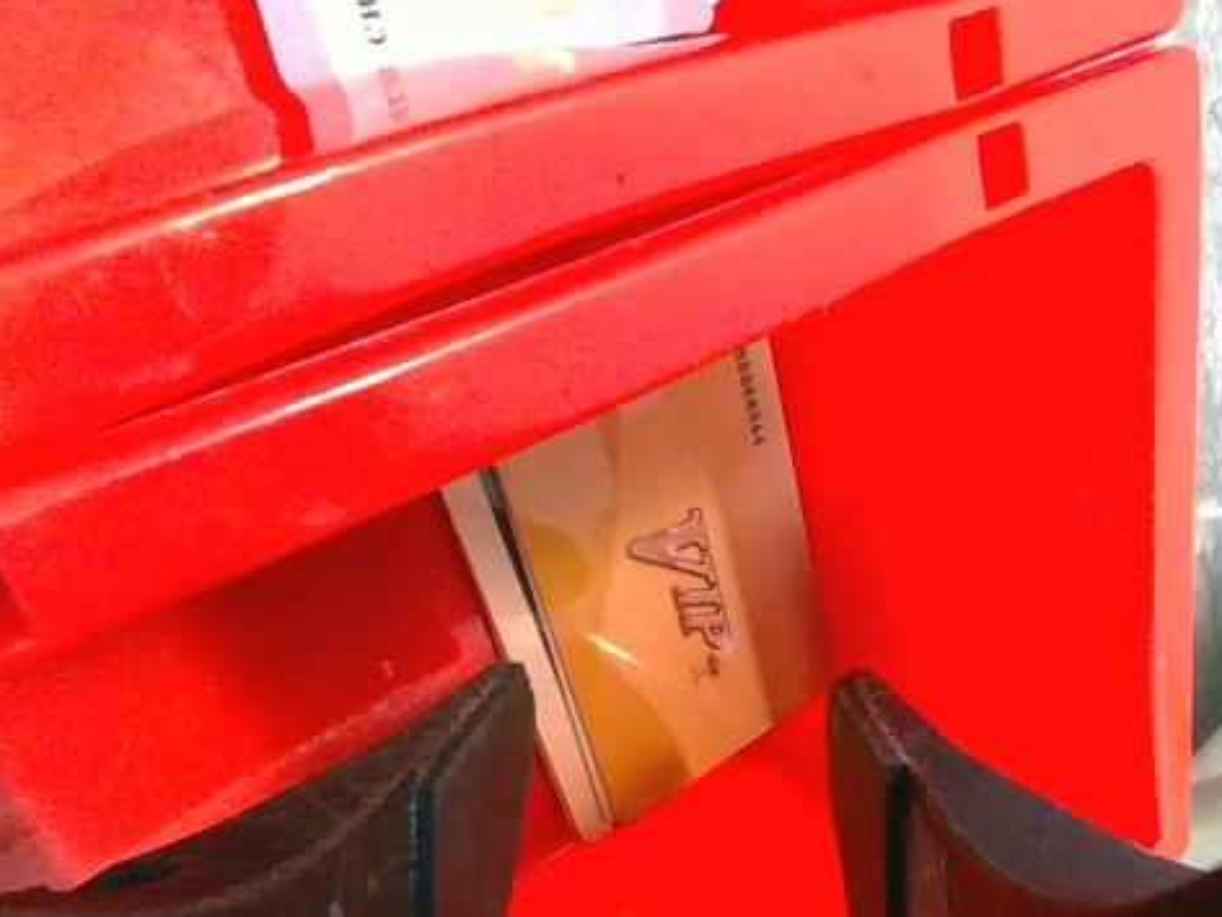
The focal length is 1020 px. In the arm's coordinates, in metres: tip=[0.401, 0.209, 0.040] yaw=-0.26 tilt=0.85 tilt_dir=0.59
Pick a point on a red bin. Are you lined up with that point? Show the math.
Red bin: pixel (1010, 467)
Going straight down, the gripper lands at: (608, 629)
Gap right in the image ~ 0.039 m
Gap up in the image ~ 0.030 m
Image right, in the arm's axes = (cos(yaw), sin(yaw)) = (cos(-0.26), sin(-0.26)) = (0.966, -0.257)
Image up, in the arm's axes = (-sin(yaw), cos(yaw)) = (0.257, 0.966)
Move = gap right * image right + gap up * image up = 0.039 * (0.966, -0.257) + 0.030 * (0.257, 0.966) = (0.045, 0.019) m
New position = tip + move = (0.401, 0.209) + (0.045, 0.019) = (0.446, 0.228) m
Distance to move = sqrt(0.045**2 + 0.019**2) = 0.049 m
Lined up (within 0.02 m)? 0.049 >= 0.02, so no
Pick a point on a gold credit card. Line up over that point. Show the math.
Gold credit card: pixel (674, 584)
Going straight down, the gripper lands at: (608, 629)
Gap right in the image ~ 0.013 m
Gap up in the image ~ 0.005 m
Image right, in the arm's axes = (cos(yaw), sin(yaw)) = (cos(-0.26), sin(-0.26)) = (0.966, -0.257)
Image up, in the arm's axes = (-sin(yaw), cos(yaw)) = (0.257, 0.966)
Move = gap right * image right + gap up * image up = 0.013 * (0.966, -0.257) + 0.005 * (0.257, 0.966) = (0.014, 0.001) m
New position = tip + move = (0.401, 0.209) + (0.014, 0.001) = (0.415, 0.210) m
Distance to move = sqrt(0.014**2 + 0.001**2) = 0.014 m
Already lined up (within 0.02 m)? 0.014 < 0.02, so yes
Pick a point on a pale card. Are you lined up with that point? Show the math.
Pale card: pixel (480, 14)
Going straight down, the gripper lands at: (608, 629)
Gap right in the image ~ -0.023 m
Gap up in the image ~ 0.087 m
Image right, in the arm's axes = (cos(yaw), sin(yaw)) = (cos(-0.26), sin(-0.26)) = (0.966, -0.257)
Image up, in the arm's axes = (-sin(yaw), cos(yaw)) = (0.257, 0.966)
Move = gap right * image right + gap up * image up = -0.023 * (0.966, -0.257) + 0.087 * (0.257, 0.966) = (0.000, 0.090) m
New position = tip + move = (0.401, 0.209) + (0.000, 0.090) = (0.401, 0.299) m
Distance to move = sqrt(0.000**2 + 0.090**2) = 0.090 m
Lined up (within 0.02 m)? 0.090 >= 0.02, so no
